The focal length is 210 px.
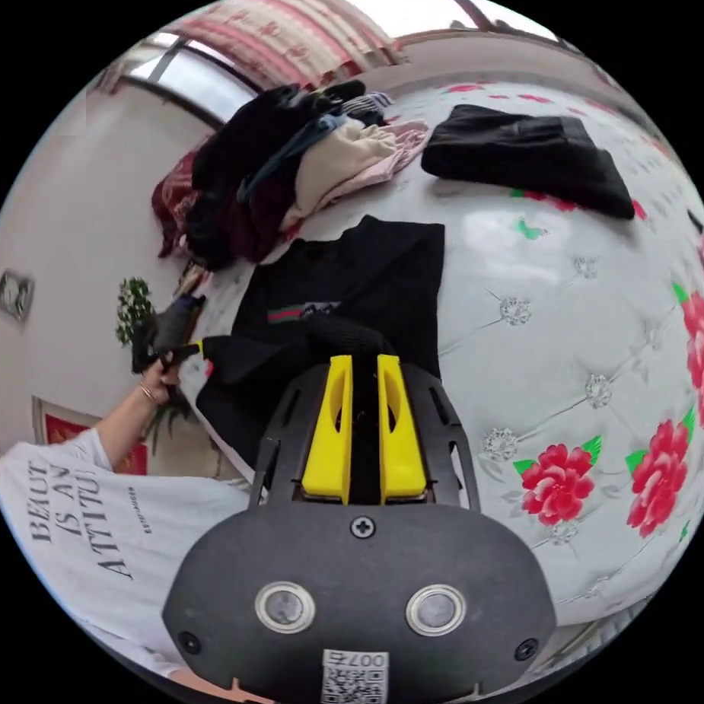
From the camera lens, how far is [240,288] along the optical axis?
71.5cm

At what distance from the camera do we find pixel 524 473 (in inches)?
6.34

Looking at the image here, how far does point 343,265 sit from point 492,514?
444 millimetres

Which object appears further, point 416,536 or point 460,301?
point 460,301

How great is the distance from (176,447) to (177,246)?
1.765 m

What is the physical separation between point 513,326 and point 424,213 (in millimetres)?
272

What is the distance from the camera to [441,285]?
11.27 inches

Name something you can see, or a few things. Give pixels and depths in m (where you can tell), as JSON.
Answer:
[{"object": "white flowered bed", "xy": [567, 347]}, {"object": "white printed shirt", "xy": [87, 522]}, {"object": "striped chest emblem", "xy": [293, 313], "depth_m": 0.432}, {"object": "folded black garment", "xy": [529, 149]}, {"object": "black long sleeve", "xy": [369, 271], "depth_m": 0.345}]

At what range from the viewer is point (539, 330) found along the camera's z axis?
0.643ft

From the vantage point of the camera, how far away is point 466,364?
0.779 feet

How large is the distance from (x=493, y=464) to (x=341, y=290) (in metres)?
0.344

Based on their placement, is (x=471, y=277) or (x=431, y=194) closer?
(x=471, y=277)

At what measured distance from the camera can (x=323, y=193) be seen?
502 mm

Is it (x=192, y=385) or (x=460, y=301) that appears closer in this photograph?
(x=460, y=301)

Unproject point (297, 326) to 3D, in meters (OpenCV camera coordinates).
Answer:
(-0.105, -0.050, 0.408)

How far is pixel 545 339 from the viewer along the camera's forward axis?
18.9cm

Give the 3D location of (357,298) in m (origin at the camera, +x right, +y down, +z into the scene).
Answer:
(0.008, -0.086, 0.338)

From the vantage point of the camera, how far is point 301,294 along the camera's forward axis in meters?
0.435
